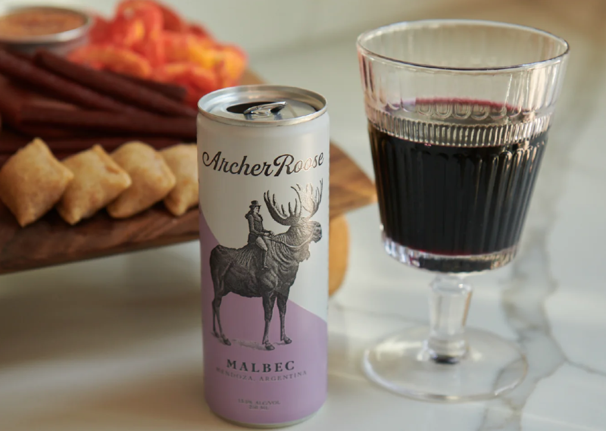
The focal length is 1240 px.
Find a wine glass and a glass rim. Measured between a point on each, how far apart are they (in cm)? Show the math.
Wine glass: pixel (453, 183), depth ≈ 51.1 cm
Glass rim: pixel (467, 22), depth ≈ 55.7 cm
Gap in the image plane ≈ 7.4 cm
Depth gap = 55.7 - 51.1 = 4.6 cm
Distance = √(gap in the image plane² + depth gap²) = √(7.4² + 4.6²) = 8.7 cm
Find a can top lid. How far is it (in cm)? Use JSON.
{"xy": [262, 105], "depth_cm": 48.7}
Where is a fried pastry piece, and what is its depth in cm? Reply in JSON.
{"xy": [91, 184], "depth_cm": 56.1}
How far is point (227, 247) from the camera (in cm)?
49.1
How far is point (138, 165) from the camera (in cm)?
57.5
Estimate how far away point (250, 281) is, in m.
0.493
